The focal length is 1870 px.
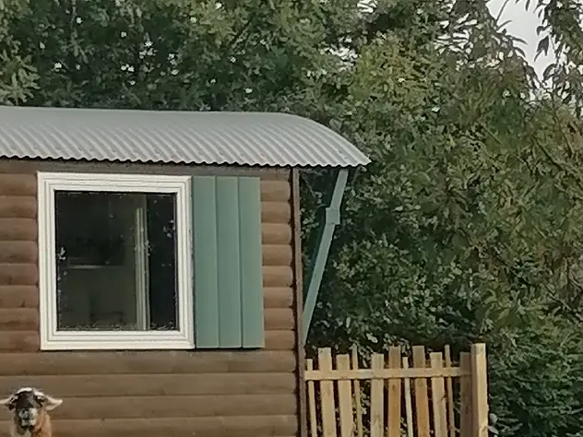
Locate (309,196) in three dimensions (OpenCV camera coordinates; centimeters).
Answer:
(18, -22, 1887)

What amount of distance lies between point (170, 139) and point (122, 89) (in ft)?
21.4

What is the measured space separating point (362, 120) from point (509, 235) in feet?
9.72

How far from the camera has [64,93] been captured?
2058 centimetres

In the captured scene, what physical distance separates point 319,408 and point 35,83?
684cm

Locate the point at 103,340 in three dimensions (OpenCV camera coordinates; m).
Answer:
(-1.36, 0.88, 13.53)

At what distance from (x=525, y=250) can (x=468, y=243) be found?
1.24 meters

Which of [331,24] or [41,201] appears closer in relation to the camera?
[41,201]

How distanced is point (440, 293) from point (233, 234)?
16.6ft

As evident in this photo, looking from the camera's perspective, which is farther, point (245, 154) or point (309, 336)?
point (309, 336)

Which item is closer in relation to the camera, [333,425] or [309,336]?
[333,425]

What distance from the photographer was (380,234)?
59.8 ft

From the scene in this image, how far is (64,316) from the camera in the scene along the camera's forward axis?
13.5 metres

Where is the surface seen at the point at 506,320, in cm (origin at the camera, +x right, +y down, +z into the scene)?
(203, 96, 1755)

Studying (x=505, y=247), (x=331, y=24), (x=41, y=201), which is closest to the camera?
(x=41, y=201)

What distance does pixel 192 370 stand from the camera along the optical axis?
1378cm

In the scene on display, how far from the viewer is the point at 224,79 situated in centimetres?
1966

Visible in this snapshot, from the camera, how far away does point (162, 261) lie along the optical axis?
45.1 ft

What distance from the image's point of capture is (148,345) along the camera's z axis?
13634 mm

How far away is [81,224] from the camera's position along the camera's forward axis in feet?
44.7

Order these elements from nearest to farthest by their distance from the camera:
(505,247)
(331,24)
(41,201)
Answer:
(41,201) → (505,247) → (331,24)

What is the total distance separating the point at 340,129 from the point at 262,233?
15.3ft

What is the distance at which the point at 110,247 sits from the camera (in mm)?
13760
